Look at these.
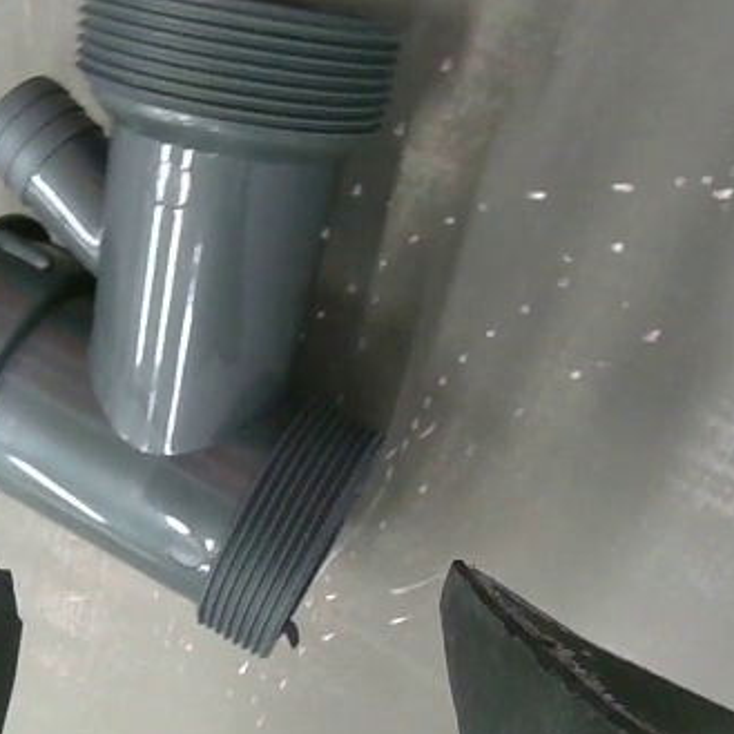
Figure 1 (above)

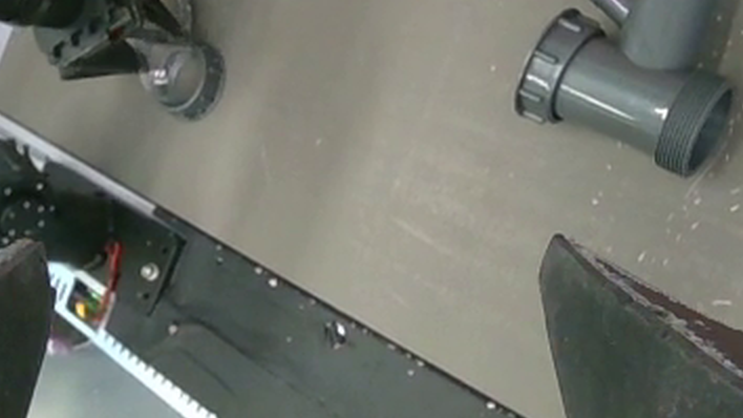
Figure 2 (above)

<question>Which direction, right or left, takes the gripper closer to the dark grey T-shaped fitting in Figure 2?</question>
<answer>Right</answer>
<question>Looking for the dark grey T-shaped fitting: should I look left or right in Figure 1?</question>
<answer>Left</answer>
